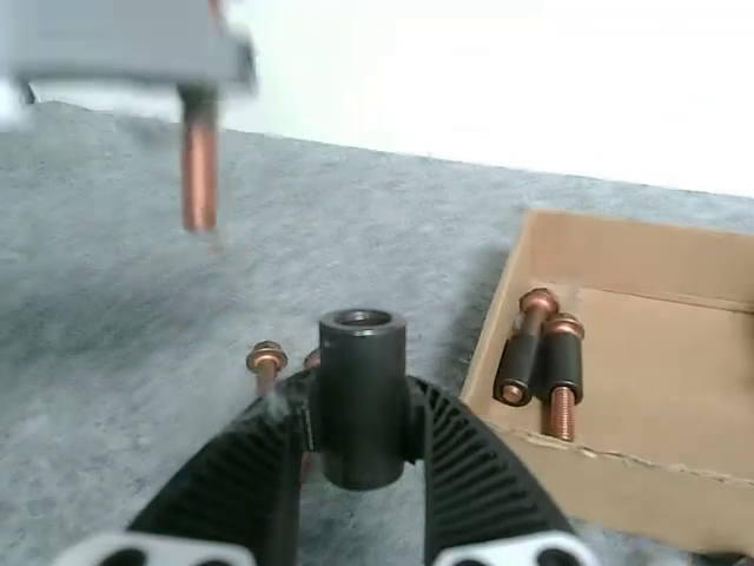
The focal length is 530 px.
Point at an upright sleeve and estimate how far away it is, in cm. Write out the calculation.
Position in the image: (359, 377)
Edges: (354, 308), (364, 489)
Apparent size = √((364 − 354)² + (489 − 308)²) = 181 px
Physical size ≈ 3.9 cm
Depth = focal length × physical size ÷ apparent size = 530 × 3.9 ÷ 181 = 11.4 cm
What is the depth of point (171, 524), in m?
0.077
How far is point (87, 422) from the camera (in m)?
0.248
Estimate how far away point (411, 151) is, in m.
0.495
